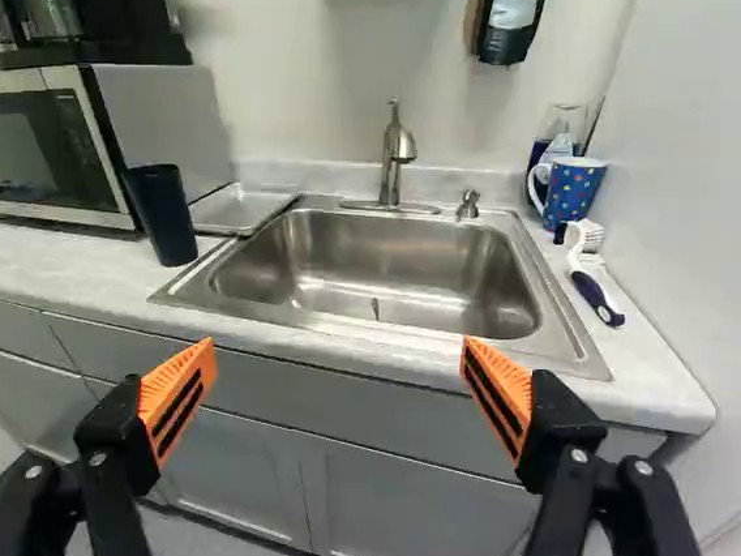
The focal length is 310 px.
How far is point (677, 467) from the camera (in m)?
0.339
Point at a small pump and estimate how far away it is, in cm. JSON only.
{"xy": [467, 205], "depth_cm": 75.8}
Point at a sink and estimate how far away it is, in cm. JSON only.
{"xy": [365, 330], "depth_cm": 41.3}
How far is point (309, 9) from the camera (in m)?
0.738
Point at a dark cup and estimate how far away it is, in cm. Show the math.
Location: (163, 219)
Endpoints: (148, 165), (176, 267)
Apparent size = sqrt((176 - 148)**2 + (267 - 165)**2) = 106 px
True size ~ 18.3 cm
Distance = focal length * true size / apparent size = 310 * 18.3 / 106 = 53.5 cm
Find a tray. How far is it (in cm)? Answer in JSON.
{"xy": [243, 208], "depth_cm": 80.2}
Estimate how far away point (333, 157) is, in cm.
90.1
